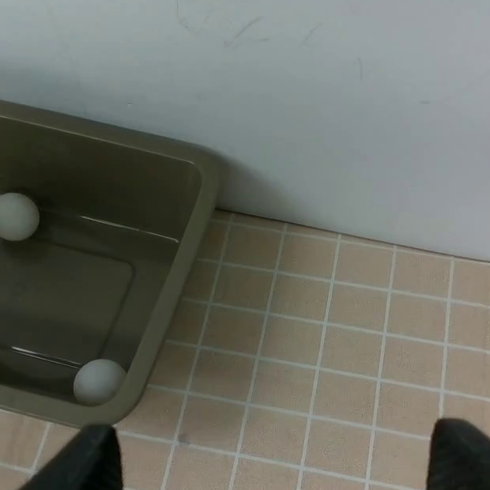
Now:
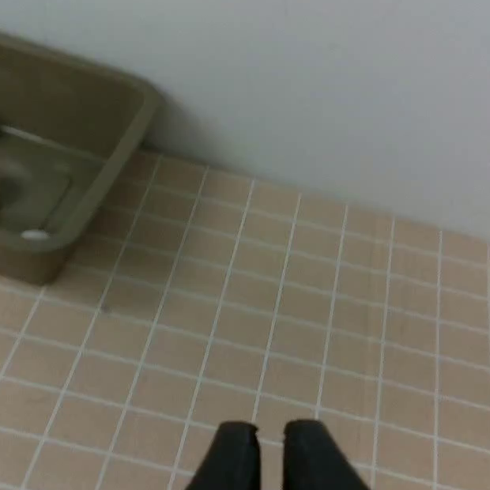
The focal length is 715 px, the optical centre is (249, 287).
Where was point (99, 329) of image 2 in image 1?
[177, 467]
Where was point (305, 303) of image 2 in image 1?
[408, 407]
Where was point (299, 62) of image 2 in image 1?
[382, 129]
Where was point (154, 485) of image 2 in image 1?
out of view
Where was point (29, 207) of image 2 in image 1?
[89, 314]
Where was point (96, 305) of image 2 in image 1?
[173, 436]
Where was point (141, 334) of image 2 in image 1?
[224, 469]
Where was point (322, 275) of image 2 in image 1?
[427, 365]
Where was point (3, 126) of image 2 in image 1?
[59, 210]
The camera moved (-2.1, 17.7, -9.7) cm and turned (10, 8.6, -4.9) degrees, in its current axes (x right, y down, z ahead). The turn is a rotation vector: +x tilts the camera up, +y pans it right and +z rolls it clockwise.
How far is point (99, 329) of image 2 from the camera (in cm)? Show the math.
Same point in image 1: (177, 467)
Lens distortion: small
Corrected for the turn = (177, 467) rotated by (-10, -8.6, 4.9) degrees = (35, 603)
Shift in y = 603 - 329 = 274 px
Pixels from centre = 603 - 287 = 316 px
Depth = (focal length * move down - pixels from centre * move ahead) / shift = (715 * 17.7 - 316 * (-9.7)) / 274 = (12655.5 - (-3065.2)) / 274 = 15720.7 / 274 = 57.4 cm
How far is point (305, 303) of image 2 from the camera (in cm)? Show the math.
Same point in image 1: (408, 407)
Lens distortion: small
Corrected for the turn = (408, 407) rotated by (-10, -8.6, 4.9) degrees = (286, 546)
Shift in y = 546 - 303 = 243 px
Pixels from centre = 546 - 287 = 259 px
Depth = (focal length * move down - pixels from centre * move ahead) / shift = (715 * 17.7 - 259 * (-9.7)) / 243 = (12655.5 - (-2512.3)) / 243 = 15167.8 / 243 = 62.4 cm
